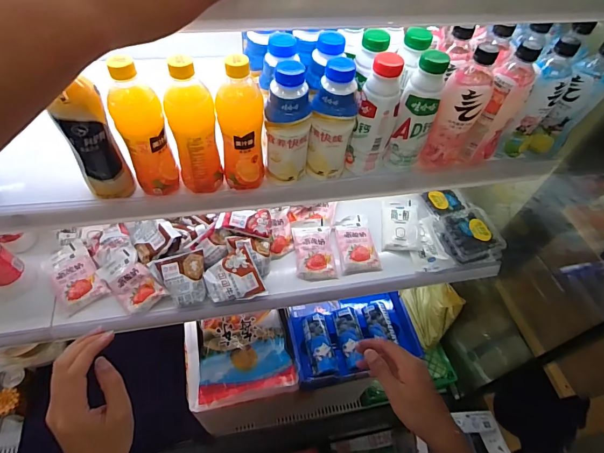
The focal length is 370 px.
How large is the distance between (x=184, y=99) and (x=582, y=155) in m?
0.71

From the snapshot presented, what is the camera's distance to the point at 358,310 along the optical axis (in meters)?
0.89

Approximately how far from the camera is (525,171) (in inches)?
27.32

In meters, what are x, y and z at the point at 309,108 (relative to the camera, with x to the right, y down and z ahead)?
(0.010, -0.158, 0.502)

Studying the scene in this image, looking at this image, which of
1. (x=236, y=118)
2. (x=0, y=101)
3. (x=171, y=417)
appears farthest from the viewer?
(x=171, y=417)

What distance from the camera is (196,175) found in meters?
0.55

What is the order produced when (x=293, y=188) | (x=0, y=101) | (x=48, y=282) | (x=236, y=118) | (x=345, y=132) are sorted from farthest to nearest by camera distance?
(x=48, y=282) → (x=293, y=188) → (x=345, y=132) → (x=236, y=118) → (x=0, y=101)

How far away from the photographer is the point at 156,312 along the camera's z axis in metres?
0.74

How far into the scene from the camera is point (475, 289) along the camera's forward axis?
3.430 ft

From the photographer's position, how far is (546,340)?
2.885 ft

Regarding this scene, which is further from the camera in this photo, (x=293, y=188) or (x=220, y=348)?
(x=220, y=348)

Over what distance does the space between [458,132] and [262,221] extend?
41.4cm

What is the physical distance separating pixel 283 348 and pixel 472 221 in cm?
51.6

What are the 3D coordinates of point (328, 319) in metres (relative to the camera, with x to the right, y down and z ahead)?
(0.063, 0.218, 0.879)

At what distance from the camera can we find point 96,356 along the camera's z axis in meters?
0.38

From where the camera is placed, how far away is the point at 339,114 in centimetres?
51.7

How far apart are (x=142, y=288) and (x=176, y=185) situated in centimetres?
29.3

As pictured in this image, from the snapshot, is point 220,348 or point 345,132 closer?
point 345,132

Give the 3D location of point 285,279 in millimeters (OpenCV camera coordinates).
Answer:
(-35, 114, 807)

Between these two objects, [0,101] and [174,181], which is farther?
[174,181]

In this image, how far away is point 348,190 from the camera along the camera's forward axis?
0.71 m

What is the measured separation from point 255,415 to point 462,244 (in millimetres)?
713

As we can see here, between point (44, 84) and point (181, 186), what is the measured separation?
352 mm
